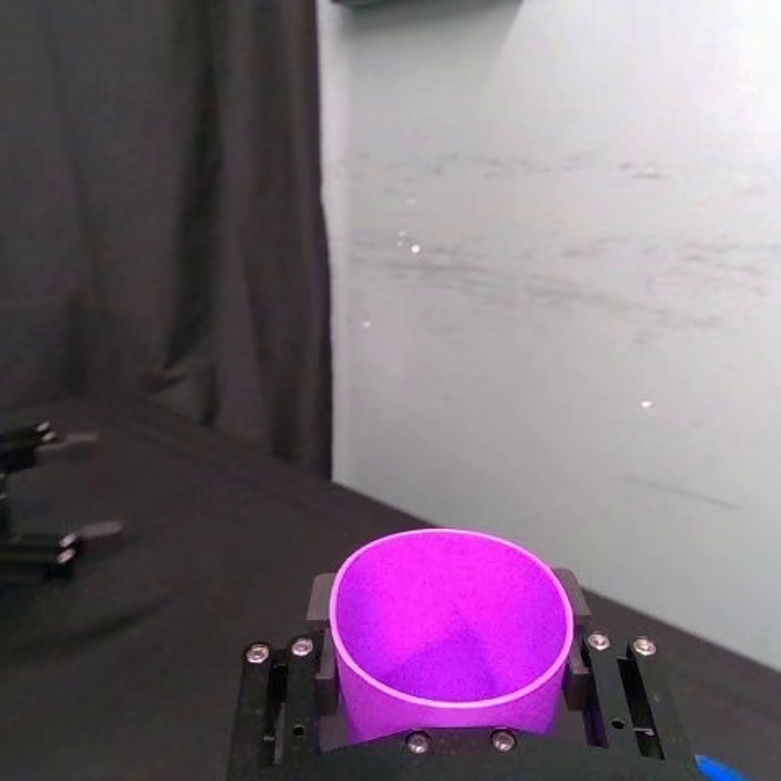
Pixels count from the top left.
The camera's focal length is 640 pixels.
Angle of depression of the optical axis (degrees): 19°
